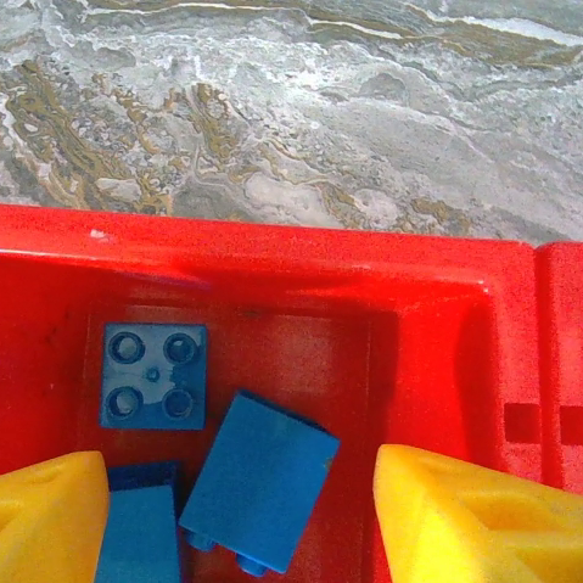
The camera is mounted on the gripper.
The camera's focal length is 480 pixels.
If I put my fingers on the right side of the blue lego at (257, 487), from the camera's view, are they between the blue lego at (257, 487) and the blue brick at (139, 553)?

No

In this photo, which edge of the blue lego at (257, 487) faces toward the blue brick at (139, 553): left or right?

Left

